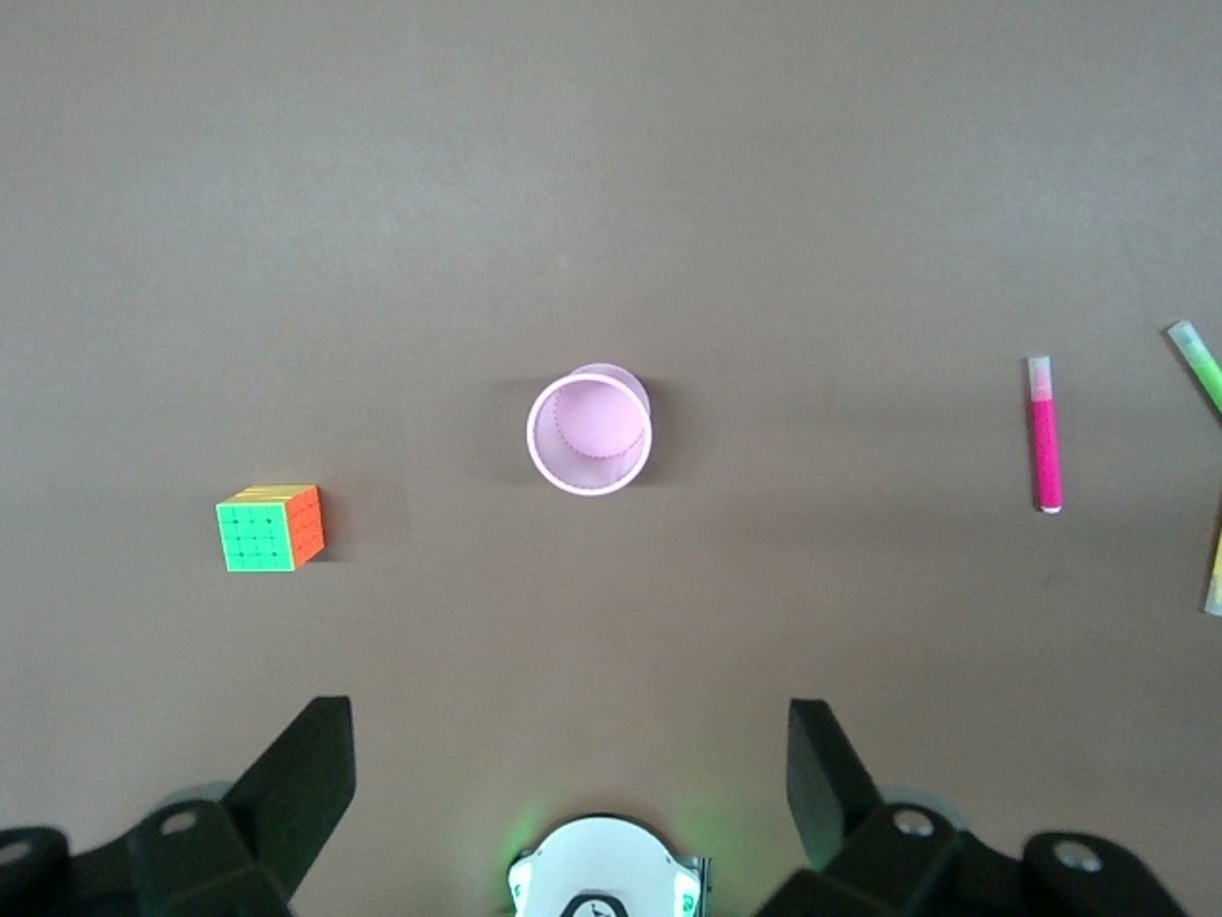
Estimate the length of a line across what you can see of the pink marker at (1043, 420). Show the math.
Real span ≈ 12.8 cm
Edge pixels: (1038, 358), (1051, 512)
Apparent span = sqrt((1051 - 1038)^2 + (512 - 358)^2) = 155 px
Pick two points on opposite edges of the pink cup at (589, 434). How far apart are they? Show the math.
Real span ≈ 9.6 cm
Edge pixels: (589, 365), (589, 495)
Apparent span = 495 - 365 = 130 px
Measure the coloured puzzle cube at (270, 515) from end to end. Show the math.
Real span ≈ 7.3 cm
Edge pixels: (270, 486), (270, 570)
Apparent span = 570 - 486 = 84 px
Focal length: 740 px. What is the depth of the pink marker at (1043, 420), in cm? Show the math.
Depth = focal length * real span / apparent span = 740 * 12.8 / 155 = 61.1 cm
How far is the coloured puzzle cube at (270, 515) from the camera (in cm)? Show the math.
Depth = focal length * real span / apparent span = 740 * 7.3 / 84 = 64.3 cm
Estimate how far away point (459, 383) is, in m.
0.631
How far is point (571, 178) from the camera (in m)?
0.587
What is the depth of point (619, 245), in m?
0.597
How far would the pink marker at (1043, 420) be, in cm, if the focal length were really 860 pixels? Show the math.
Depth = focal length * real span / apparent span = 860 * 12.8 / 155 = 71.0 cm
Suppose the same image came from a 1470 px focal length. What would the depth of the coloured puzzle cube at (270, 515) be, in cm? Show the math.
Depth = focal length * real span / apparent span = 1470 * 7.3 / 84 = 127.8 cm
